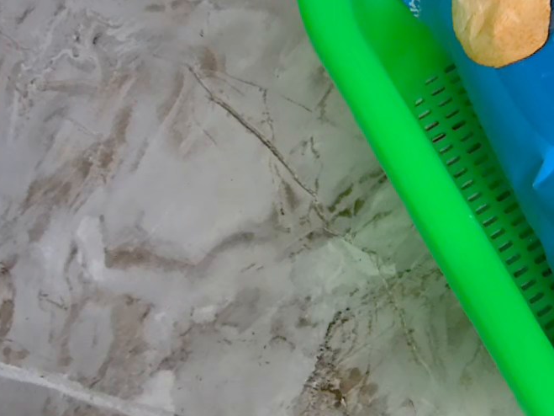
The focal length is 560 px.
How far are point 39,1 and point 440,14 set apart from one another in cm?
20.7

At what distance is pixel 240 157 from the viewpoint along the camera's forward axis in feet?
0.93

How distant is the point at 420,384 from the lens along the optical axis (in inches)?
9.33

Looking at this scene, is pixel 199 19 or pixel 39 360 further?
pixel 199 19

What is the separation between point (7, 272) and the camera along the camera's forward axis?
28.2 centimetres

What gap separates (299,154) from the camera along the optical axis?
280mm

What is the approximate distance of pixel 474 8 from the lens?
0.21 meters

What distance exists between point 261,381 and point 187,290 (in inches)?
2.06

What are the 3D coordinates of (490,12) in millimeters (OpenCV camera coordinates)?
(77, -64, 204)

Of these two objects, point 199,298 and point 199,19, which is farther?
point 199,19

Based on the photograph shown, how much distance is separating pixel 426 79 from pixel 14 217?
20.3 cm

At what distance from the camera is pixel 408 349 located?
0.24 m

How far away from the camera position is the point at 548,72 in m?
0.20

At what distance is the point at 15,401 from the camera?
0.860 ft

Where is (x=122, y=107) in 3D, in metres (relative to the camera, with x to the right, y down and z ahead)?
(-0.072, -0.042, 0.301)

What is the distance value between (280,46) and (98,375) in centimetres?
17.0

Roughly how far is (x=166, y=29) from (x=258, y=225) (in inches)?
4.24

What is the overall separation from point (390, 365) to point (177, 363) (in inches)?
3.75

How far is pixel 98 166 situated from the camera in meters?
0.29

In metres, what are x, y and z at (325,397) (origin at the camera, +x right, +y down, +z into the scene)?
(0.022, 0.079, 0.242)
